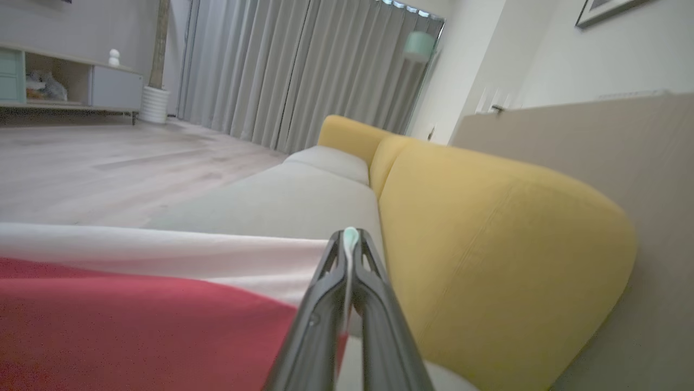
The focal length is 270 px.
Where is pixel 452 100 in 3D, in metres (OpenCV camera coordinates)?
(0.721, -0.793, 1.808)

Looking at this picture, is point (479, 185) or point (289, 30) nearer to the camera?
point (479, 185)

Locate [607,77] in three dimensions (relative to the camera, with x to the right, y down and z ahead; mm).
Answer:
(951, -508, 925)

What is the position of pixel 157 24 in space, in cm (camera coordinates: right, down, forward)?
(-191.8, -195.1, 259.8)

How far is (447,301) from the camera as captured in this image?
46.2 centimetres

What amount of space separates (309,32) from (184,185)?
2.604m

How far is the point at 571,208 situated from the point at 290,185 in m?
0.802

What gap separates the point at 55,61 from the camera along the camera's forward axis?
6.330 feet

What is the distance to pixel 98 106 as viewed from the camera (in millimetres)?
2093

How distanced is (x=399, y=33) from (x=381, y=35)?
0.212m

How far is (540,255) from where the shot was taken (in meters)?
0.404

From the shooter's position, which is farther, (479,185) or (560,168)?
(560,168)

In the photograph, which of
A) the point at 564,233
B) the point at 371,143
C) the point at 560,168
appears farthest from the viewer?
the point at 371,143

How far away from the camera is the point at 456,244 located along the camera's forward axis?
1.498ft

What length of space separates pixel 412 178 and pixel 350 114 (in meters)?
2.786

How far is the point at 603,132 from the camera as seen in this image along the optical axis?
0.600 meters

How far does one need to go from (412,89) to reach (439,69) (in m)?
0.788

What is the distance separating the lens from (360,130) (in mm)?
2636

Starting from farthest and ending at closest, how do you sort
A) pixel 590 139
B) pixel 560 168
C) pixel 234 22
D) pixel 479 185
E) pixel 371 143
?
pixel 234 22, pixel 371 143, pixel 560 168, pixel 590 139, pixel 479 185

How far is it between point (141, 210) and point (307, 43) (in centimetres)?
290.4

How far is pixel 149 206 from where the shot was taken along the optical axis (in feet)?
4.146

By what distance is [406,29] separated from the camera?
310.6 cm

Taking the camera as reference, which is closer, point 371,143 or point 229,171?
point 229,171
